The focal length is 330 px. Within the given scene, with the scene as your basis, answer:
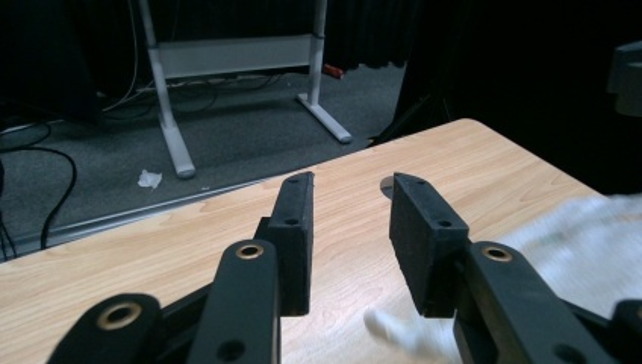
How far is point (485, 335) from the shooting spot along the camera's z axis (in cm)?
6.5

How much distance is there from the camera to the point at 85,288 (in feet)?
0.885

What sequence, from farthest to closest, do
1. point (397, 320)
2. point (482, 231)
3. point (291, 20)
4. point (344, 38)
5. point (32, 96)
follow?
point (344, 38), point (291, 20), point (32, 96), point (482, 231), point (397, 320)

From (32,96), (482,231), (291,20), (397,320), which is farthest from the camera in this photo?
(291,20)

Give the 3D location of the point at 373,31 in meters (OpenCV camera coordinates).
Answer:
(0.343, -1.001, 2.169)

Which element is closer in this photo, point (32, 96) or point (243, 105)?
point (32, 96)

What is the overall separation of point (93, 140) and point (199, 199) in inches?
24.81

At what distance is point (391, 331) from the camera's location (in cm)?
27.1

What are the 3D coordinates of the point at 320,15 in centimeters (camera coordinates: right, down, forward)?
(-0.5, -77.6, 152.7)

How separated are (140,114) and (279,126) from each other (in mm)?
689

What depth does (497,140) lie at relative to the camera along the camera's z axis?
52.1 centimetres

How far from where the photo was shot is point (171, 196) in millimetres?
1214

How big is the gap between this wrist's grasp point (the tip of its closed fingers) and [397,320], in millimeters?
206

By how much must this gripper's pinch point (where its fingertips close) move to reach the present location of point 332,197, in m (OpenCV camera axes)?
(0.003, 0.010, 0.269)

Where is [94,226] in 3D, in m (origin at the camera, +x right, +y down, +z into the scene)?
(-0.745, 0.145, 1.072)

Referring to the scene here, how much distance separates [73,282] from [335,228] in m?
0.238

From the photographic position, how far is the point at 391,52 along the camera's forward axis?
7.644 feet

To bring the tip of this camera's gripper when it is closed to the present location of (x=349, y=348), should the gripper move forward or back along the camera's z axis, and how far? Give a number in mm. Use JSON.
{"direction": "forward", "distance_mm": 144}

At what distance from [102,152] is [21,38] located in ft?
1.495

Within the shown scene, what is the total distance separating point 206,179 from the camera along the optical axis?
130.7 cm

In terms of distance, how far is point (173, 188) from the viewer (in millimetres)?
1248

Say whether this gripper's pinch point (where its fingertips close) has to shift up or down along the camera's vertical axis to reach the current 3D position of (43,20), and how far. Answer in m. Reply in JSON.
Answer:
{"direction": "up", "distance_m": 0.530}

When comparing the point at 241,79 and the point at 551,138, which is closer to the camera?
the point at 551,138

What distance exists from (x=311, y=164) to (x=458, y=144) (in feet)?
3.261

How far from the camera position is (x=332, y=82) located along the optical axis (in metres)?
2.112

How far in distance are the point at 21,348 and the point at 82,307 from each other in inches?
1.55
